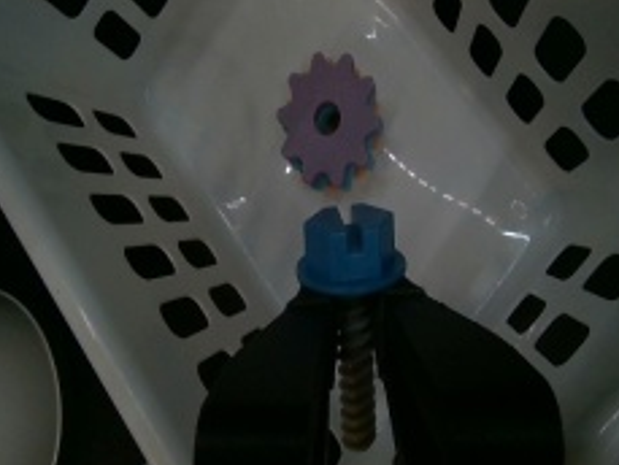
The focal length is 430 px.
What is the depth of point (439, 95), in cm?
22.8
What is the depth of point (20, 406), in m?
0.264
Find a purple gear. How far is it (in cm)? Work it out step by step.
Position in the image: (331, 120)
Edges: (279, 120), (379, 120)
Span in the image = 379 - 279 = 100 px
Real span ≈ 5.3 cm
Distance from the camera = focal length · real span / span in the image = 430 · 5.3 / 100 = 22.8 cm
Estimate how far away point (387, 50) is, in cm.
23.5
